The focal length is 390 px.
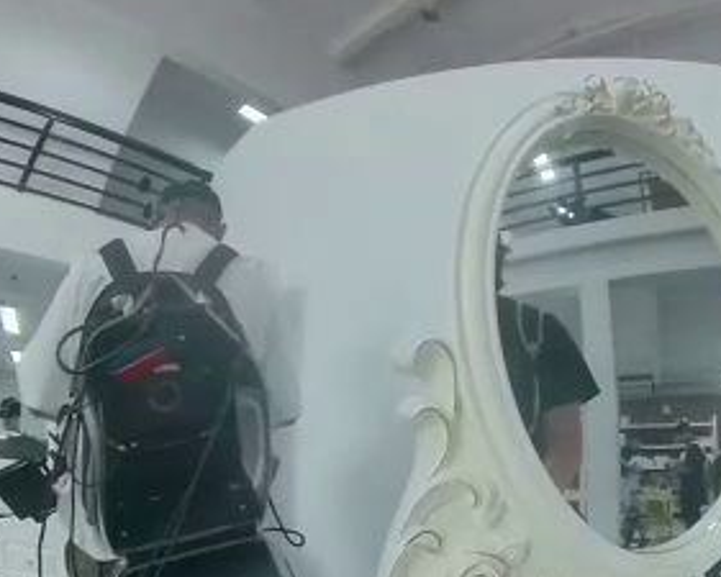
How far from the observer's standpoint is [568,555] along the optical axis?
273mm

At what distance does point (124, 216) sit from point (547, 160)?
384.9 centimetres

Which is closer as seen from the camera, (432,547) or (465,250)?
(432,547)

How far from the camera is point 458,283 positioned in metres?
0.370

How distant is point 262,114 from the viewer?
4796 millimetres

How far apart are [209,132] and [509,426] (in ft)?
15.675

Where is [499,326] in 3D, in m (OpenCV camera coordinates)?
(0.129, 0.032, 0.352)

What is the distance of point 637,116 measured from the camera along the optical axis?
0.487 m

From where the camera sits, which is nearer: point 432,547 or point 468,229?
point 432,547

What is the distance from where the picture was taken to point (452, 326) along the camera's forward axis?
35.3 cm

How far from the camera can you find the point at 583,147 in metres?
0.514

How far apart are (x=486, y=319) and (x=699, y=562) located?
389 mm

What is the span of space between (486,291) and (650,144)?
41.5 cm

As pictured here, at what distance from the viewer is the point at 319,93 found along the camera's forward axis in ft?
16.132

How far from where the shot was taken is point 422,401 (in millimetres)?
332

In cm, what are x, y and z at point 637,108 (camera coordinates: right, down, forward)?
(37.6, -29.3, 48.5)
